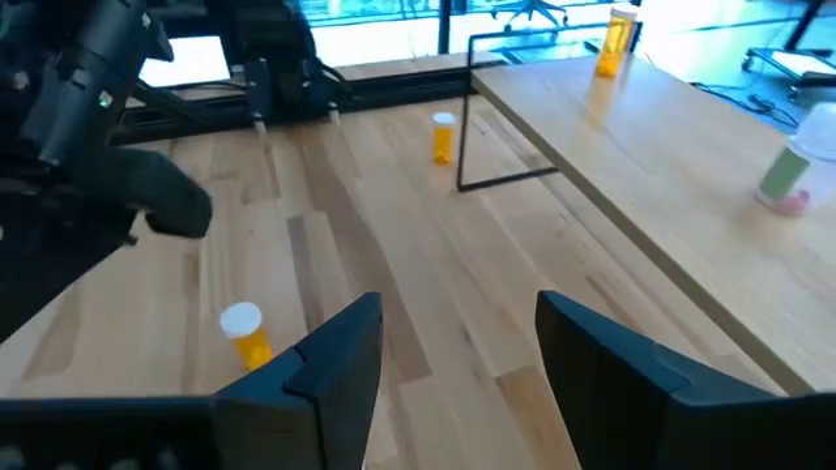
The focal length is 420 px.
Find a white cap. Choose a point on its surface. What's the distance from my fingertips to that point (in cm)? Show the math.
Where the fingertips would meet: pixel (468, 307), depth ≈ 10.9 cm
White cap: pixel (242, 315), depth ≈ 29.7 cm
Forward = object depth − fingertip depth = 29.7 − 10.9 = 18.8 cm
Right of the fingertips ≈ -14.1 cm
Down from the fingertips ≈ 3.8 cm
Distance = √(forward² + right² + down²) = √(18.8² + (-14.1)² + 3.8²) = 23.8 cm
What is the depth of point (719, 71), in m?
2.927
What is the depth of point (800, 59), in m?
2.824
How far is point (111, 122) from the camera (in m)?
0.214
